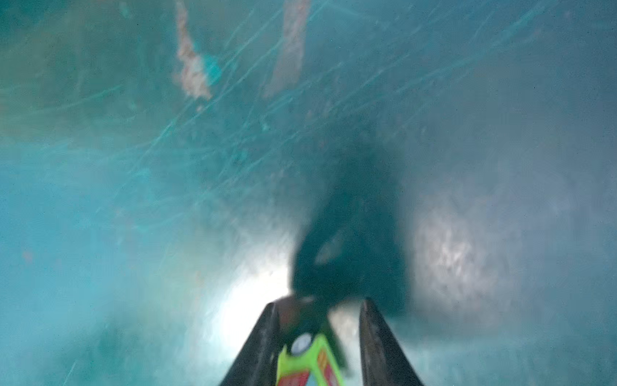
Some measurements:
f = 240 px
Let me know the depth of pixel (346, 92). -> 8.8 cm
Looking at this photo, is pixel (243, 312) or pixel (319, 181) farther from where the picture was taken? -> pixel (243, 312)
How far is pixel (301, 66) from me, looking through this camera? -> 8.9 cm
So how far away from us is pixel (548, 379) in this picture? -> 9.5 cm
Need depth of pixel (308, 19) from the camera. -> 8.5 cm
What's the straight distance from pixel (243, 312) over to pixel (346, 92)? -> 10.1 cm
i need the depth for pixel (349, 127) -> 9.1 cm
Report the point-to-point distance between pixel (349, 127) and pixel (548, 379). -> 11.6 cm
